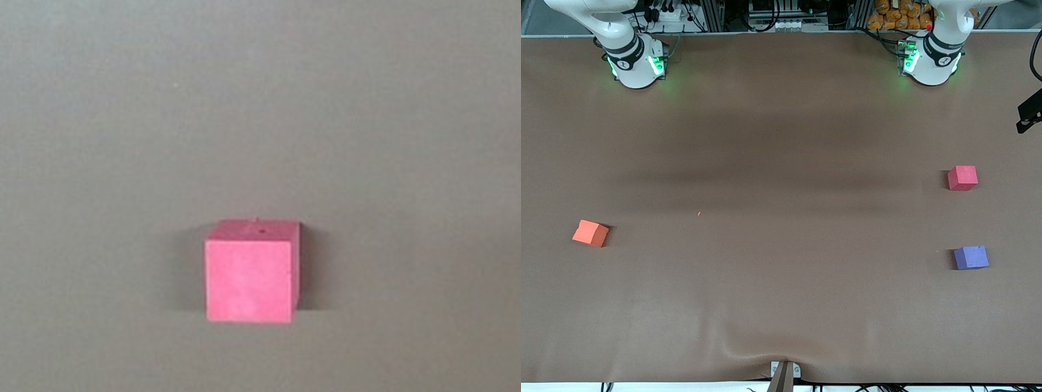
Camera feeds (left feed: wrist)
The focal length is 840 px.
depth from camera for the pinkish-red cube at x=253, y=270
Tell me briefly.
The z-distance from the camera to the pinkish-red cube at x=253, y=270 is 57.8cm.
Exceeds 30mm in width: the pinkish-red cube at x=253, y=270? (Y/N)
Y.
